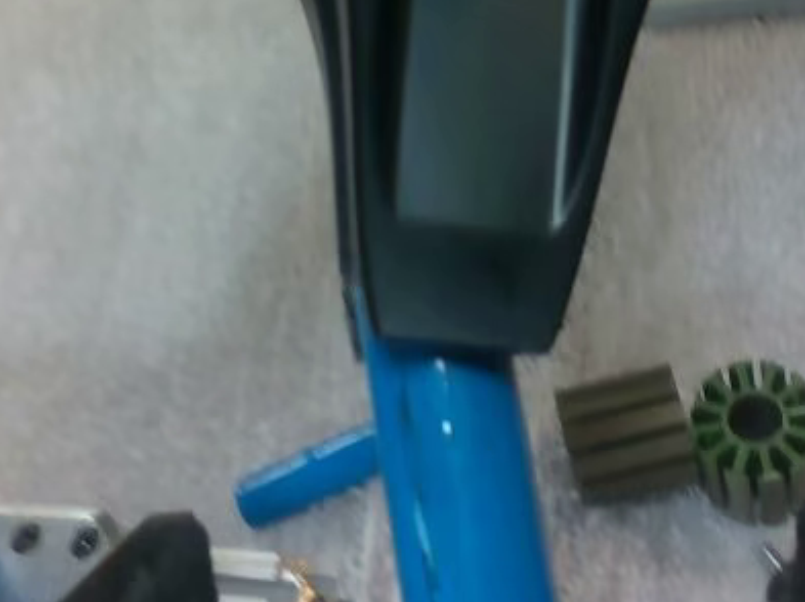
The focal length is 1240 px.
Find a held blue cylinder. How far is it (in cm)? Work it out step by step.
Position in the image: (457, 504)
Edges: (392, 523), (536, 500)
Apparent size = √((536 − 392)² + (523 − 500)²) = 146 px
Actual size ≈ 1.7 cm
Depth = focal length × actual size / apparent size = 1240 × 1.7 / 146 = 14.4 cm
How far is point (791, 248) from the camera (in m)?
0.463
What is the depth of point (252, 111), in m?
0.568
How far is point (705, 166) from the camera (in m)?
0.492
